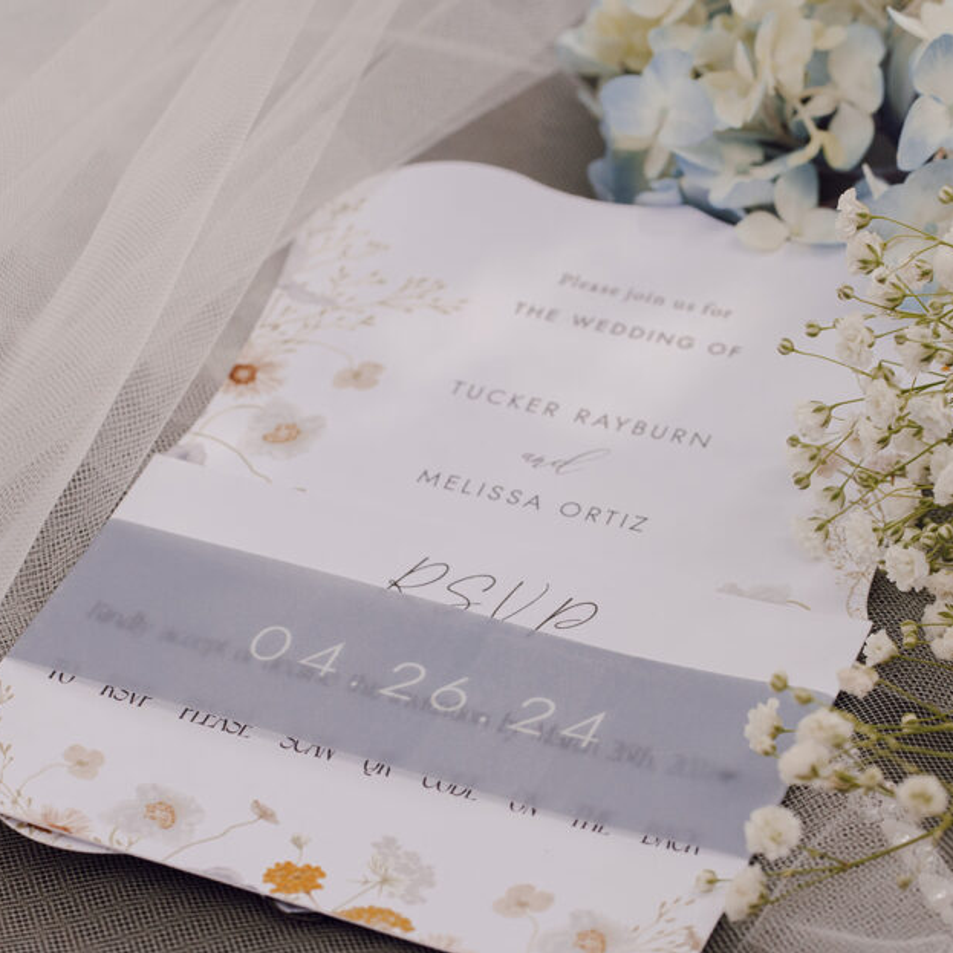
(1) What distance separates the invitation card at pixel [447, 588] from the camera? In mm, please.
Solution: 369 millimeters
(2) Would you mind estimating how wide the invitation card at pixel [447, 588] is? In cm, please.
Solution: 12.4 centimeters
